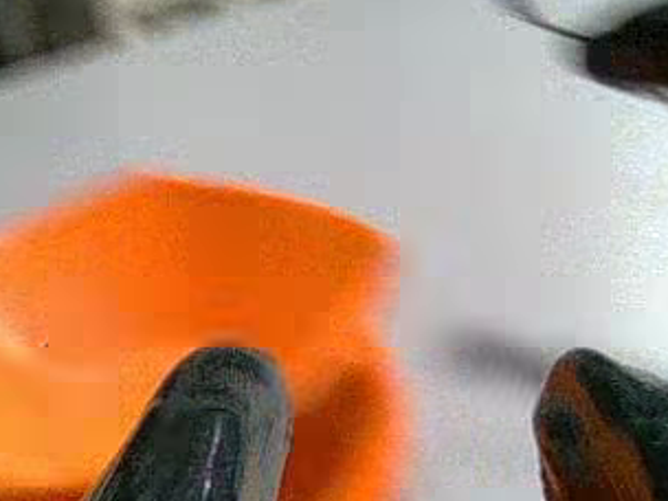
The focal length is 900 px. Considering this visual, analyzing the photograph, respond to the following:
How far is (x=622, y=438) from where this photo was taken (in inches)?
2.99

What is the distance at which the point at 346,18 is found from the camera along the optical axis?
826 millimetres

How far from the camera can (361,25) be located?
804 millimetres

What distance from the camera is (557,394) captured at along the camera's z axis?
3.77 inches

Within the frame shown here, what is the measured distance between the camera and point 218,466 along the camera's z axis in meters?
0.070

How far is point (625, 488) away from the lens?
0.074 m

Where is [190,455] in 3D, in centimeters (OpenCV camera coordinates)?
(-1.1, 1.6, 7.1)

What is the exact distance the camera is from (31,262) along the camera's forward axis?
358mm

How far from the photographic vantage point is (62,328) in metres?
0.355

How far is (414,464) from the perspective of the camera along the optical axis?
0.285 m
